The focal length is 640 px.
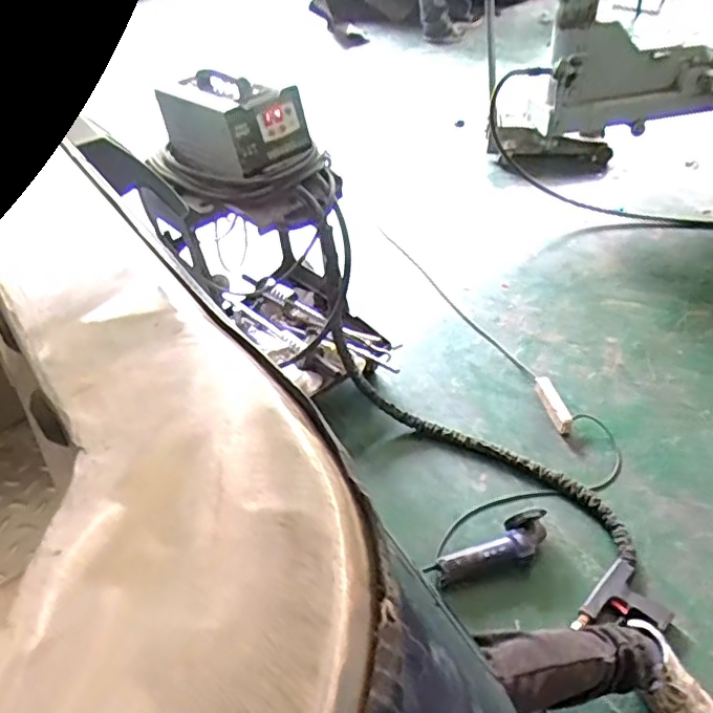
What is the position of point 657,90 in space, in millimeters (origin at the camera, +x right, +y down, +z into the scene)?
(1014, -894, 2150)

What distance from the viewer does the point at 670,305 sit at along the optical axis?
215.4 centimetres

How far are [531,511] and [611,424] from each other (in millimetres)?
431

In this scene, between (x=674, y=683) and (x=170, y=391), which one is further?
(x=674, y=683)

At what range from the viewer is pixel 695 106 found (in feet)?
7.246

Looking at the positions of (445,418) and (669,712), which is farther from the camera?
(445,418)

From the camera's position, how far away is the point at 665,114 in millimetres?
2260

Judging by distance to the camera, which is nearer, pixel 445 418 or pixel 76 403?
pixel 76 403

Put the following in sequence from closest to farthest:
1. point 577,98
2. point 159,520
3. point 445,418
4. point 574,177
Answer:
1. point 159,520
2. point 445,418
3. point 577,98
4. point 574,177

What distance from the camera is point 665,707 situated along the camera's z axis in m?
1.178

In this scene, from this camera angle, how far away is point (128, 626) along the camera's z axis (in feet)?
0.375

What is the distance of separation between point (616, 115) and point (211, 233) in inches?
57.99

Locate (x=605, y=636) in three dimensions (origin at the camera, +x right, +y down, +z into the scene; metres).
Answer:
(0.466, 0.525, 1.197)

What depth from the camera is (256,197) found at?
54.63 inches

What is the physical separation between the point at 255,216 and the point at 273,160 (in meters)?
0.147

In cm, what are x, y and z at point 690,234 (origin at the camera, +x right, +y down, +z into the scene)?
(125.8, -46.0, 240.9)

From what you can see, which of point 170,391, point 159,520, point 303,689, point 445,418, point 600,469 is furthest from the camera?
point 445,418

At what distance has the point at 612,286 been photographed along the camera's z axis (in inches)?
87.27

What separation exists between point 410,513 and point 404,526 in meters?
0.048

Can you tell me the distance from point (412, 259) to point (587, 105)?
781 millimetres

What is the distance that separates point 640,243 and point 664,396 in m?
0.788

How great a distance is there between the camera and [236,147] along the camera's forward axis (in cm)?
136.7

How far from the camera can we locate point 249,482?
133 mm
